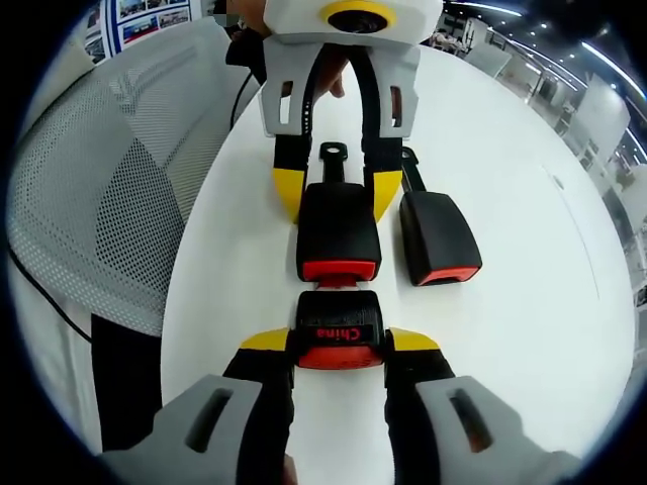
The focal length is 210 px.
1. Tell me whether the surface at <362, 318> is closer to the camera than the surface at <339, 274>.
Yes.
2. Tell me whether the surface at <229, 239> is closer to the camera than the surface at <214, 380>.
No.
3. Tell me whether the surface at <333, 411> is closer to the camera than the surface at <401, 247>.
Yes.
